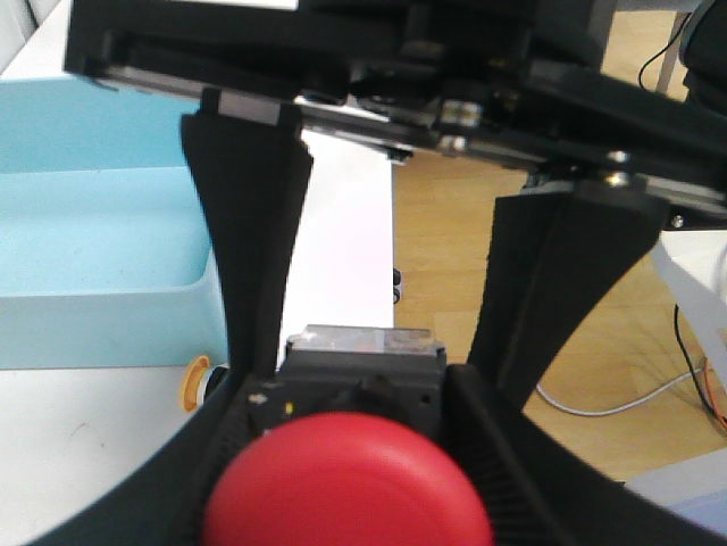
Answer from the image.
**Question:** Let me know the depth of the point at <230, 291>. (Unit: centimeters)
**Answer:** 12.4 cm

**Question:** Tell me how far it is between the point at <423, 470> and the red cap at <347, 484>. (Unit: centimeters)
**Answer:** 1.0 cm

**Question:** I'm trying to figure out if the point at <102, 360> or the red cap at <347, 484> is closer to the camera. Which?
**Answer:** the red cap at <347, 484>

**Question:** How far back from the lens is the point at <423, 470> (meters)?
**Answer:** 0.070 m

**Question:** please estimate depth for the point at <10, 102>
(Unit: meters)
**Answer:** 0.513 m

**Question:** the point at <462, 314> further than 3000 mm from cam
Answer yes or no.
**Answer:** no

